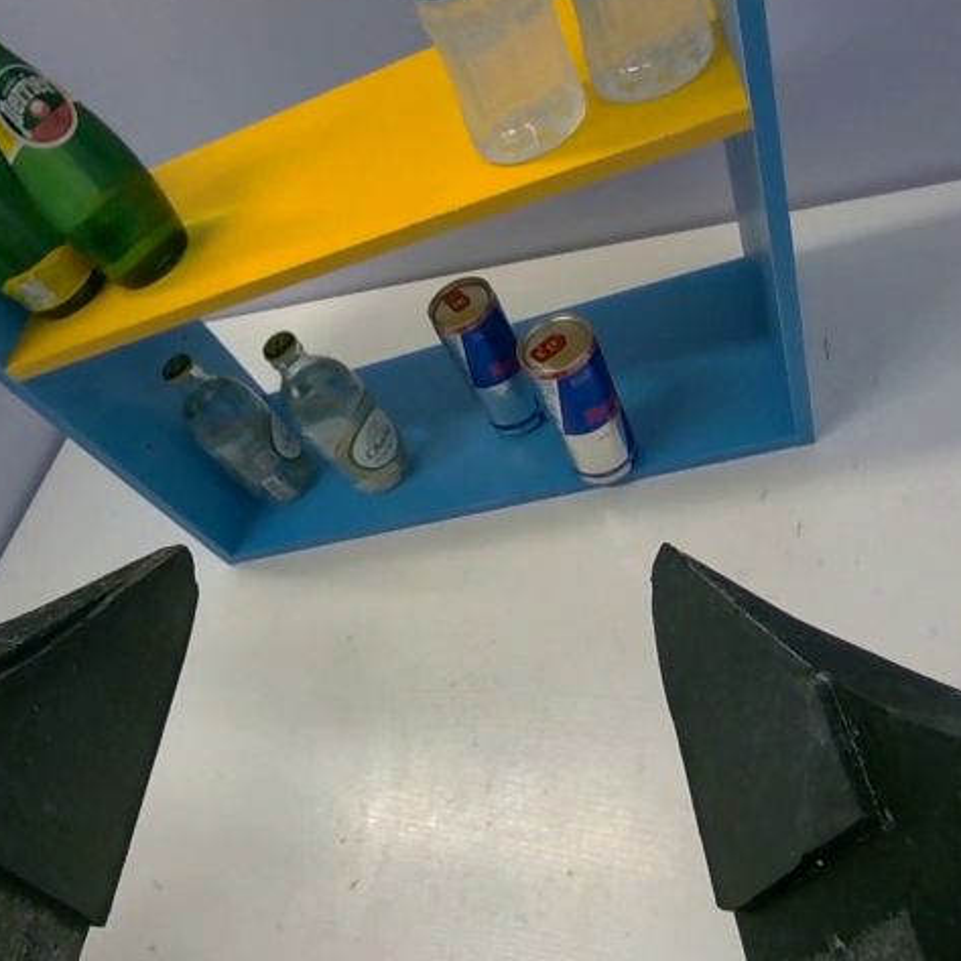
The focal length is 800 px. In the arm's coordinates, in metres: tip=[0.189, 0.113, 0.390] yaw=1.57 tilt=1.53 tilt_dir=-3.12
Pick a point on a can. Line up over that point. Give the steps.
Can: pixel (563, 360)
Spot straight below the gripper: (729, 898)
Error right in the picture ≈ -0.025 m
Error up in the picture ≈ 0.291 m
Picture right, in the arm's axes = (cos(yaw), sin(yaw)) = (cos(1.57), sin(1.57)) = (0.001, 1.000)
Picture up, in the arm's axes = (-sin(yaw), cos(yaw)) = (-1.000, 0.001)
Move = error right × picture right + error up × picture up = -0.025 × (0.001, 1.000) + 0.291 × (-1.000, 0.001) = (-0.291, -0.025) m
New position = tip + move = (0.189, 0.113) + (-0.291, -0.025) = (-0.102, 0.088) m
Distance to move = √((-0.291)² + (-0.025)²) = 0.292 m
Lined up before the move (within 0.02 m)? 0.292 ≥ 0.02, so no
